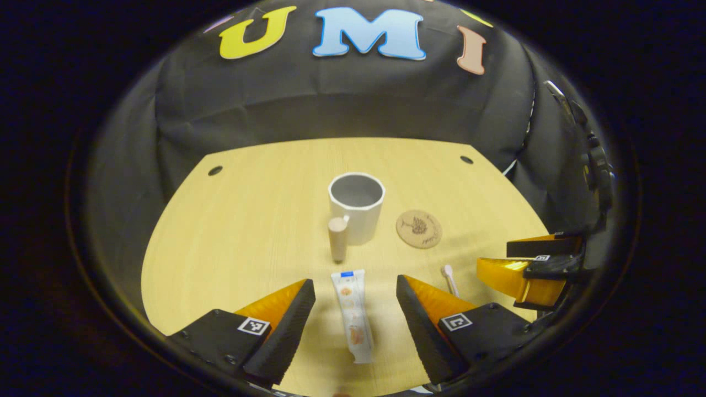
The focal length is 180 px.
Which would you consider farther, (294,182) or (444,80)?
(444,80)

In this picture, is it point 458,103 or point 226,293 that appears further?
point 458,103

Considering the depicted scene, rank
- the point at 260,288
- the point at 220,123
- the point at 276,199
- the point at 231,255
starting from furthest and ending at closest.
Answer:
the point at 220,123 → the point at 276,199 → the point at 231,255 → the point at 260,288

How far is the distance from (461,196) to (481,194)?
0.249ft

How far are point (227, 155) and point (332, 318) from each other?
2.084ft

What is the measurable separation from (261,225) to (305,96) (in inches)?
21.81

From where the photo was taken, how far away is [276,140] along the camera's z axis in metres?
0.66

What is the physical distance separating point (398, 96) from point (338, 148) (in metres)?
0.34

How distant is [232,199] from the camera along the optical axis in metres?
0.33

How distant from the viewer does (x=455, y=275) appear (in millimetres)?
225

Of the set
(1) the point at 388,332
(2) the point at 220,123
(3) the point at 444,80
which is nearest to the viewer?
(1) the point at 388,332

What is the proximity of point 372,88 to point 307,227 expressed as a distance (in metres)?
0.59

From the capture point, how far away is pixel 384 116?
0.60 meters

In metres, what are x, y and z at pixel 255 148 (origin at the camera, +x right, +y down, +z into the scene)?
(-0.335, -0.212, 0.520)

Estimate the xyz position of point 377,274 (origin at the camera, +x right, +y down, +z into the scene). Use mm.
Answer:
(37, 117, 234)

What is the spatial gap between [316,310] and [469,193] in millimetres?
437

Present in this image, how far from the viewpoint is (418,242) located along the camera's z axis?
0.900ft

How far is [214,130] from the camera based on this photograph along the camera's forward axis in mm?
557

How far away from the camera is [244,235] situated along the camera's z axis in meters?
0.27

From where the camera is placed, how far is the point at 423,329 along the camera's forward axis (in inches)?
2.53

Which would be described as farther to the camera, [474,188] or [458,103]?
[458,103]

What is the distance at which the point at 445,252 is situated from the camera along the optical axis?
25.9 centimetres

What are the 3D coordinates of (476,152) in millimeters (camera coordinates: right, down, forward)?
(551, -251, 607)
